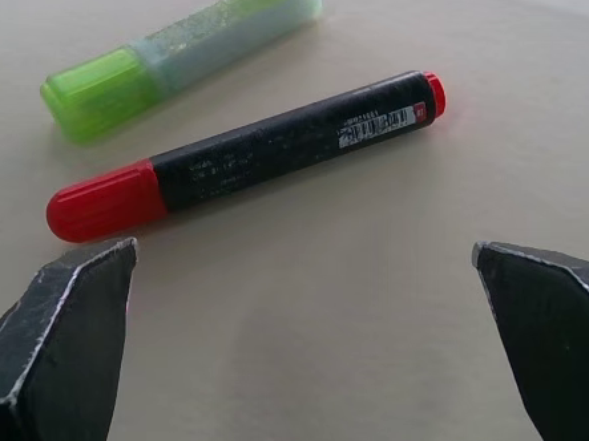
1. I wonder if the surface at 91,249 is further away from the camera than the surface at 317,363. Yes or no?
no
2. Can you tell how far the surface at 372,23 is from the camera? A rough figure will do.
around 19 cm
3. Tell me the distance from the viewpoint to the surface at 360,350. A rough figure will do.
around 12 cm
